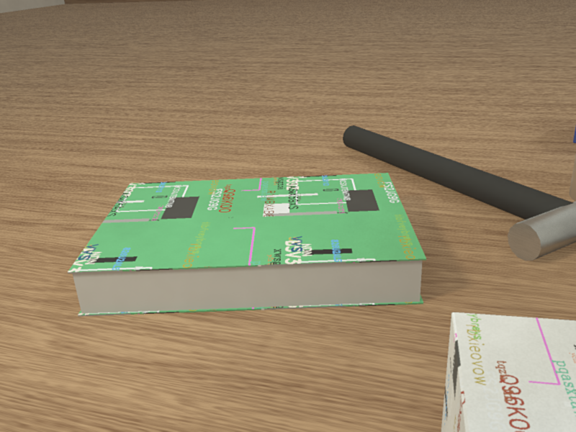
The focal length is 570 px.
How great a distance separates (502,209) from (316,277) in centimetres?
19.5

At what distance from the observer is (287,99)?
33.77 inches

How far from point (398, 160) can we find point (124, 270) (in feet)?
0.994

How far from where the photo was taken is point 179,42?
151.1cm

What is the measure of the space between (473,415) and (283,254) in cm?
19.5

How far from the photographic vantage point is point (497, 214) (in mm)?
457

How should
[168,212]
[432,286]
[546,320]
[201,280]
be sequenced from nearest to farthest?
[546,320] < [201,280] < [432,286] < [168,212]

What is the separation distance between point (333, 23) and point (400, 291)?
1.541 meters

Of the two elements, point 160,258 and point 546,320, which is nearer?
point 546,320

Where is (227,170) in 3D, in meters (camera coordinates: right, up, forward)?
(-0.062, 0.047, 0.582)

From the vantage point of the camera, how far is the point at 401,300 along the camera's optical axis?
34.8 centimetres

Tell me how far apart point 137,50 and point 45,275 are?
1112 mm

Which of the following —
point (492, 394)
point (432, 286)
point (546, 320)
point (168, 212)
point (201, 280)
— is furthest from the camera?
point (168, 212)

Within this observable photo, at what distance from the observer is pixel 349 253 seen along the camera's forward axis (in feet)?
1.130

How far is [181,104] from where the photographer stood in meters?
0.855

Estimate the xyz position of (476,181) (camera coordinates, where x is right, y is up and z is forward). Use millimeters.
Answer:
(155, 28, 469)

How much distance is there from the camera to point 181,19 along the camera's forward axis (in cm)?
207.6

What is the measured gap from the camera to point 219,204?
0.422 m

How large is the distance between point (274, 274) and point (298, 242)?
0.031 metres

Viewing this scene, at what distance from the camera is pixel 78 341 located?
0.328 m

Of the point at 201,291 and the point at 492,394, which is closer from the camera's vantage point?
the point at 492,394

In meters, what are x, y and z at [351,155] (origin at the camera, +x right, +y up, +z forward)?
(0.068, 0.065, 0.607)
